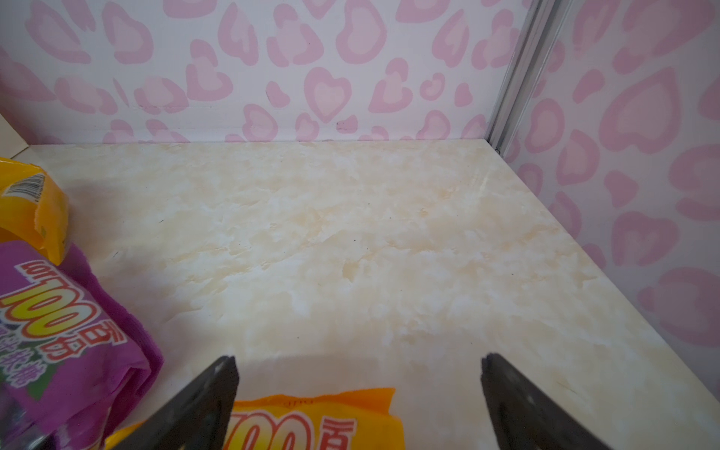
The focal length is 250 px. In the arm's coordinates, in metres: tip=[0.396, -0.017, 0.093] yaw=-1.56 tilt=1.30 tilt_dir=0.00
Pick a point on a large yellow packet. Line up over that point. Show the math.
Large yellow packet: at (346, 420)
Where the gripper would land: (354, 408)
Error right in the picture ≈ -0.004 m
Error up in the picture ≈ -0.005 m
Picture right, in the arm's axes = (cos(yaw), sin(yaw)) = (cos(-1.56), sin(-1.56)) = (0.011, -1.000)
Picture up, in the arm's axes = (-sin(yaw), cos(yaw)) = (1.000, 0.011)
Move = error right * picture right + error up * picture up = -0.004 * (0.011, -1.000) + (-0.005) * (1.000, 0.011) = (-0.005, 0.004) m
Target = tip + move = (0.396, -0.017) + (-0.005, 0.004) = (0.391, -0.013) m
Length of the move = sqrt((-0.005)^2 + 0.004^2) = 0.006 m
Already lined up (within 0.02 m)? 0.006 < 0.02, so yes
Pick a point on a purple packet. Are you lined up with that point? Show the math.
Purple packet: at (81, 360)
Where the gripper would land: (354, 408)
Error right in the picture ≈ -0.133 m
Error up in the picture ≈ 0.015 m
Picture right, in the arm's axes = (cos(yaw), sin(yaw)) = (cos(-1.56), sin(-1.56)) = (0.011, -1.000)
Picture up, in the arm's axes = (-sin(yaw), cos(yaw)) = (1.000, 0.011)
Move = error right * picture right + error up * picture up = -0.133 * (0.011, -1.000) + 0.015 * (1.000, 0.011) = (0.014, 0.133) m
Target = tip + move = (0.396, -0.017) + (0.014, 0.133) = (0.410, 0.116) m
Length of the move = sqrt(0.014^2 + 0.133^2) = 0.134 m
Lined up (within 0.02 m)? 0.134 >= 0.02, so no
